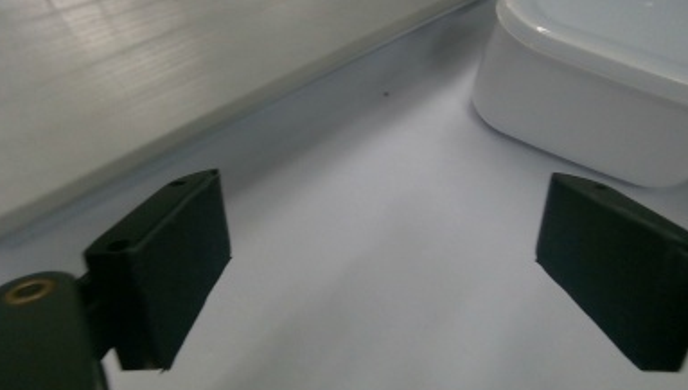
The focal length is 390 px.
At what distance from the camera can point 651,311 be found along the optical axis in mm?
70

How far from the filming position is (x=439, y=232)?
17.4 centimetres

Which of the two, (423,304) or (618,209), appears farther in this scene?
(423,304)

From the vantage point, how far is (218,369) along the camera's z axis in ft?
0.450

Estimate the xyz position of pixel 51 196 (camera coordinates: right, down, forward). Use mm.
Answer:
(-116, 1, 158)

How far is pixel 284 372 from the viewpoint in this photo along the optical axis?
0.452ft

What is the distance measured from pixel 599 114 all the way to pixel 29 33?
0.948 ft

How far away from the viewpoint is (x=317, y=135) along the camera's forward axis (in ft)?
0.666

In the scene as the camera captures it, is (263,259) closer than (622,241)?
No

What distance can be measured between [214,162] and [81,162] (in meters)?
0.053

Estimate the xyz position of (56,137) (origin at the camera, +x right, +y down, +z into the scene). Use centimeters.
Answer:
(-12.5, -2.5, 17.4)

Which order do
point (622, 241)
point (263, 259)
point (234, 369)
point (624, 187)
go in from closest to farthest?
1. point (622, 241)
2. point (234, 369)
3. point (263, 259)
4. point (624, 187)

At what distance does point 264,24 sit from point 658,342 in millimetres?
230

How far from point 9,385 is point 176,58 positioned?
19.1 cm

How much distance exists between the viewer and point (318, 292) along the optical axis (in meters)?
0.155

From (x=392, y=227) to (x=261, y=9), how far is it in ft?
0.518

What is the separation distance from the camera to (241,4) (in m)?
0.239

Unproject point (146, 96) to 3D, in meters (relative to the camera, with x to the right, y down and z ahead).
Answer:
(-0.095, -0.047, 0.191)

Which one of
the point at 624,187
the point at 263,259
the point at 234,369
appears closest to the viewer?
the point at 234,369

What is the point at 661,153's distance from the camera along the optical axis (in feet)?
0.571

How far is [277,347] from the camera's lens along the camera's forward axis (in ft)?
0.467

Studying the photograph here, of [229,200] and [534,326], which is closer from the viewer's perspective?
[534,326]

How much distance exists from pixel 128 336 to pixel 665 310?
3.85 inches
